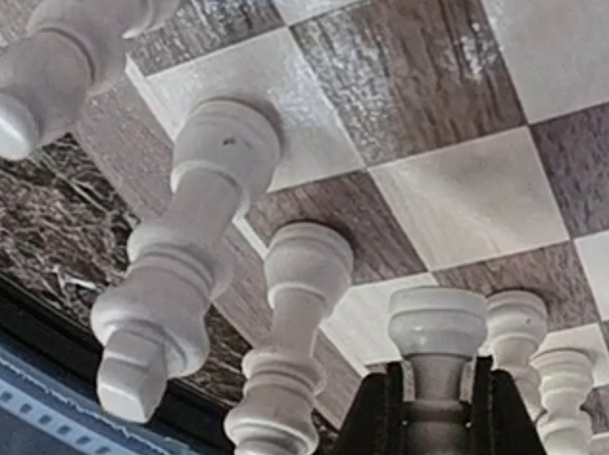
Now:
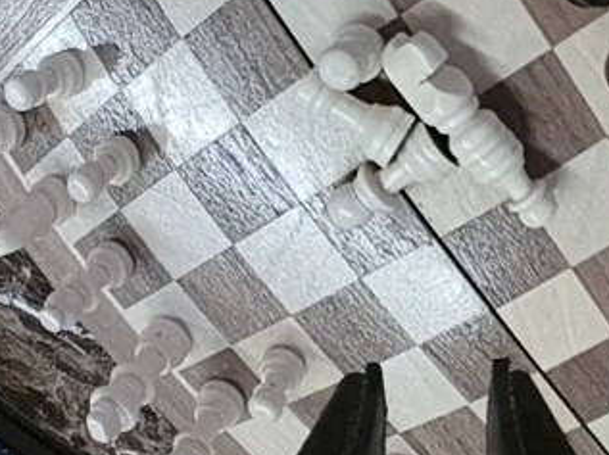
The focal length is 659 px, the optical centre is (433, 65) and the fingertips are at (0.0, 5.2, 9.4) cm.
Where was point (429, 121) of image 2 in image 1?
out of view
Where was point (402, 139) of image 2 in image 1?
out of view
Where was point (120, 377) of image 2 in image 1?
[159, 254]
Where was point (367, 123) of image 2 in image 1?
out of view
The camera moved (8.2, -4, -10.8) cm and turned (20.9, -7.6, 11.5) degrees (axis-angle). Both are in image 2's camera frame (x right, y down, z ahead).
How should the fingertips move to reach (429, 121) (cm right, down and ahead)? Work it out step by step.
In image 1: out of view, so can't triangulate
Estimated depth ≈ 17.1 cm
Right of the camera = (x - centre x) × depth / focal length = (429 - 433) × 17.1 / 659 = -0.1 cm
Down from the camera = (y - centre y) × depth / focal length = (121 - 65) × 17.1 / 659 = 1.5 cm
Offset = (right, down, depth) - fingertips = (-0.1, 1.5, 17.1) - (0.0, 5.2, 9.4) = (-0.1, -3.7, 7.7) cm
Would closing now pinch that exact spot? no
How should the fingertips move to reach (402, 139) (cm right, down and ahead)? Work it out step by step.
In image 1: out of view, so can't triangulate
Estimated depth ≈ 17.1 cm
Right of the camera = (x - centre x) × depth / focal length = (402 - 433) × 17.1 / 659 = -0.8 cm
Down from the camera = (y - centre y) × depth / focal length = (139 - 65) × 17.1 / 659 = 1.9 cm
Offset = (right, down, depth) - fingertips = (-0.8, 1.9, 17.1) - (0.0, 5.2, 9.4) = (-0.8, -3.3, 7.7) cm
Would closing now pinch that exact spot? no
